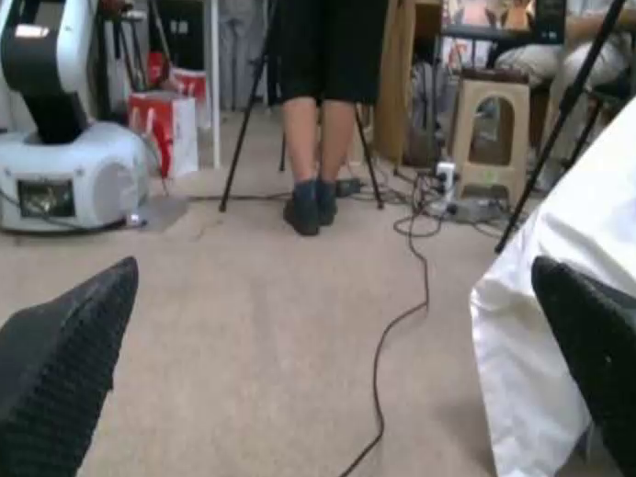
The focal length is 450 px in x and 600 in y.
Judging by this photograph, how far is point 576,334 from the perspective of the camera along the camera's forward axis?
11.3cm

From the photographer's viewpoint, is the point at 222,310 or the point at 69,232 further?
the point at 69,232

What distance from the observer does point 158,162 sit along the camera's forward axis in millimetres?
2157

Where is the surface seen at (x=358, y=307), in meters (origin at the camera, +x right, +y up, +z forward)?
(0.115, -0.146, 1.273)

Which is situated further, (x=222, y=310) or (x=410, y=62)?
(x=410, y=62)

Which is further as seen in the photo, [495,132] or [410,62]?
[410,62]

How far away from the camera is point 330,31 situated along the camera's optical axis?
159.9 cm

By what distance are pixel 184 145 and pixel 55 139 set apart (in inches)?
30.10

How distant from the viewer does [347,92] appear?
1.636 meters

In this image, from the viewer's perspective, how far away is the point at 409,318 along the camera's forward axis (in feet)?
4.080

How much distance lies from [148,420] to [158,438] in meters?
0.053

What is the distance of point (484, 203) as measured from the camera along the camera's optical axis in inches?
78.82

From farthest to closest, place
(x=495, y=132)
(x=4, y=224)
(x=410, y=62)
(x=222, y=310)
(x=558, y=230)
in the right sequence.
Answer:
(x=410, y=62), (x=495, y=132), (x=4, y=224), (x=222, y=310), (x=558, y=230)

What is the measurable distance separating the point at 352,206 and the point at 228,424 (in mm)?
1237

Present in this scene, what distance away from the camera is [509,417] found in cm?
79.6

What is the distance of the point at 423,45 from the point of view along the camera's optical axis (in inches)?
108.78

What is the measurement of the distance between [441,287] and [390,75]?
1.663m

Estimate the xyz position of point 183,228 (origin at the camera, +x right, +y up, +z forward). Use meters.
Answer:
(-0.505, 0.029, 1.669)

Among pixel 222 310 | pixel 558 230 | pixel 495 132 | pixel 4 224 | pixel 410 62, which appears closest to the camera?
pixel 558 230

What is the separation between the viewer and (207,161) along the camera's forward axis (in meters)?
2.451

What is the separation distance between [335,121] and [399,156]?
113.8cm

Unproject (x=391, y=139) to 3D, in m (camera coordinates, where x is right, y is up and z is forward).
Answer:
(0.448, 0.457, 2.815)

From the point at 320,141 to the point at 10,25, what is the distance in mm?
1057
